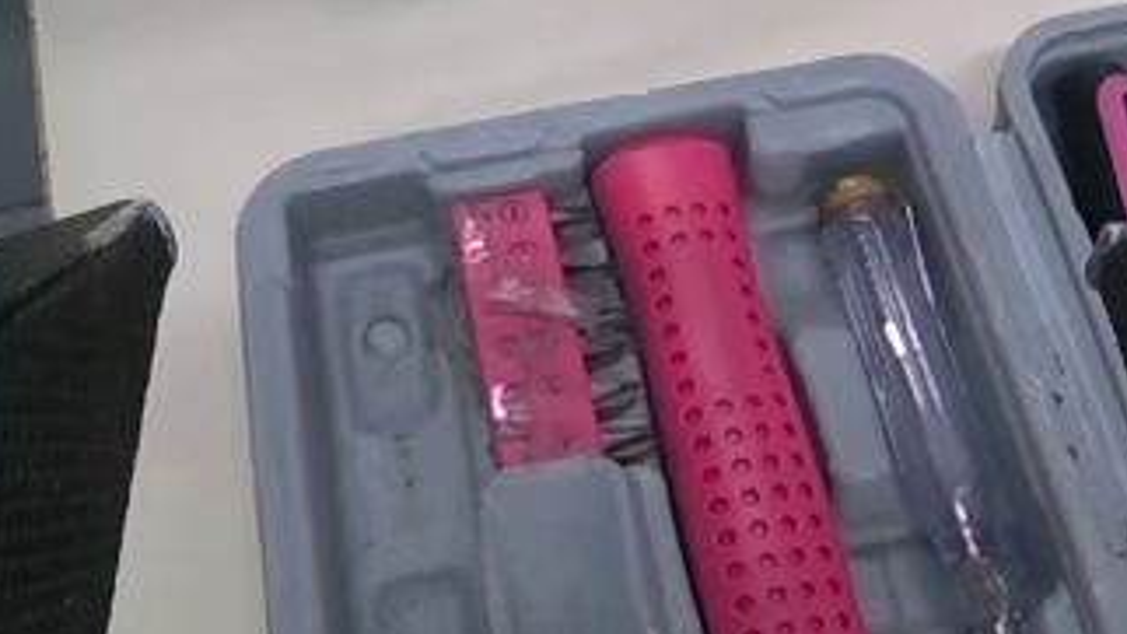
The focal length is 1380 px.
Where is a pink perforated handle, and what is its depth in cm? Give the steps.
Pixel: (757, 520)
Endpoints: (672, 490), (818, 452)
Size in pixels = sqrt((818 - 672)^2 + (490 - 452)^2) = 151 px
Actual size ≈ 2.2 cm
Distance from the camera = focal length * actual size / size in pixels = 1380 * 2.2 / 151 = 20.1 cm
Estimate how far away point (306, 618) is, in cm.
19.9
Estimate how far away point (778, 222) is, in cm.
22.9
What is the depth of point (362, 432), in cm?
22.0
